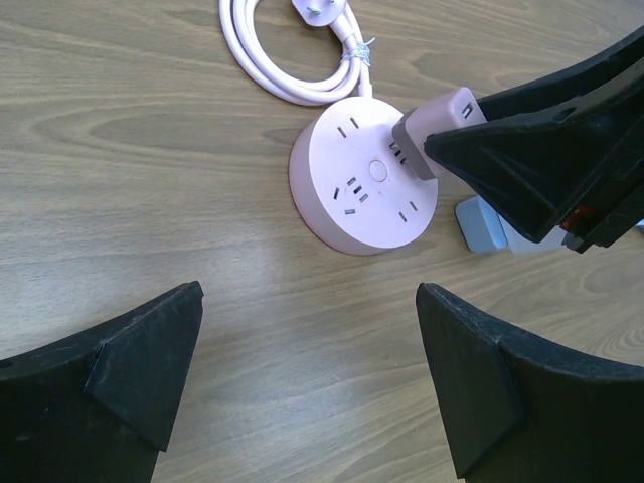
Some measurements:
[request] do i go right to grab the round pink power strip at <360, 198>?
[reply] yes
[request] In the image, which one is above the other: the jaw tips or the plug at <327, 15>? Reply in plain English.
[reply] In the image, the plug at <327, 15> is above the jaw tips.
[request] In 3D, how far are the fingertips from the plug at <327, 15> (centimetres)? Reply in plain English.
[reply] It measures 20.3 centimetres.
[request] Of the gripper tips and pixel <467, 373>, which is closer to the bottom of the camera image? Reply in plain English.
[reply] Pixel <467, 373> is closer to the bottom edge than the gripper tips.
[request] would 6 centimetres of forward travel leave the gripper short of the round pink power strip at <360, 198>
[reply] yes
